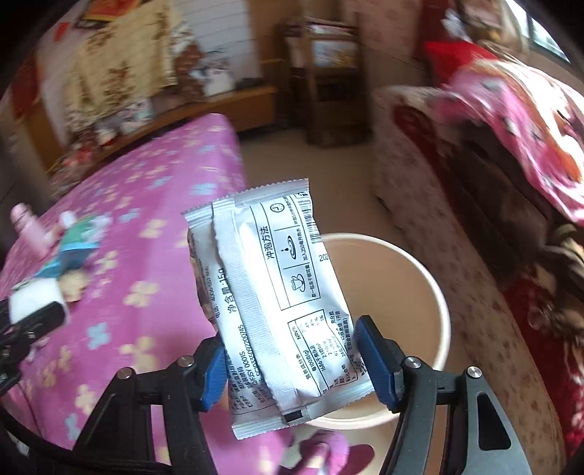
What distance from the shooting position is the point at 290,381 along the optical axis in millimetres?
84

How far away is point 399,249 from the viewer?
30.1 centimetres

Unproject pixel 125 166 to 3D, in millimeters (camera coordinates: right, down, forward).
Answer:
(-498, -267, 475)

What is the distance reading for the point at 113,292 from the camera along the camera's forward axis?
8.04 inches

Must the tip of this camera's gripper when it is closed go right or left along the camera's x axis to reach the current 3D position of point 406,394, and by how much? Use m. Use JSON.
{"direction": "right", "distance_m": 0.034}

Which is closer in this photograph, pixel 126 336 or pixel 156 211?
pixel 126 336

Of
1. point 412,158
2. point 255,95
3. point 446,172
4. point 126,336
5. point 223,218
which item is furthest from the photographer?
point 255,95

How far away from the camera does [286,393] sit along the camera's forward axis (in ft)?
0.272

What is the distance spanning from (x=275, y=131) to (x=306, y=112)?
1.469ft

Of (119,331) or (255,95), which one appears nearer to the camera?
(119,331)

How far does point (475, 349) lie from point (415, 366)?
640 millimetres

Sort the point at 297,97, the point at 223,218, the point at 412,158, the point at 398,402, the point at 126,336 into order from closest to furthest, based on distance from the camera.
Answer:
the point at 398,402
the point at 223,218
the point at 126,336
the point at 412,158
the point at 297,97

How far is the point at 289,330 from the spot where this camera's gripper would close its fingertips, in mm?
38

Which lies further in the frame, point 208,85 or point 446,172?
point 208,85

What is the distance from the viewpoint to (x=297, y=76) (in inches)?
39.44

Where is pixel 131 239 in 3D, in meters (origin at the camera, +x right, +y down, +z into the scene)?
(-0.235, -0.026, 0.257)

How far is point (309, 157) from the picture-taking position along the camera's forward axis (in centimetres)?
120.2

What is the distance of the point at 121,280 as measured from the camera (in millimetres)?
214

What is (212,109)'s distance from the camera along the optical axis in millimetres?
1076

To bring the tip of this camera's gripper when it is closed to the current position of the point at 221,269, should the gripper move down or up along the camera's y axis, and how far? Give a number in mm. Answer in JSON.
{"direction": "up", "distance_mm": 32}

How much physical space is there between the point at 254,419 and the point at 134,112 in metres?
1.784

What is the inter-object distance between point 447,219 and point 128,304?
62.7 cm

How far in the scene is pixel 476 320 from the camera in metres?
0.412

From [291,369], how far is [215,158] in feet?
1.347

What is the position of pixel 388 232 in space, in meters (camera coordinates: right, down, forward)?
(0.350, -0.097, 0.794)

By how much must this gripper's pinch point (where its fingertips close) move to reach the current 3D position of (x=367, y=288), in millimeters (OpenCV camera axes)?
(127, 19, 255)

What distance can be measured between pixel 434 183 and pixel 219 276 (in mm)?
567
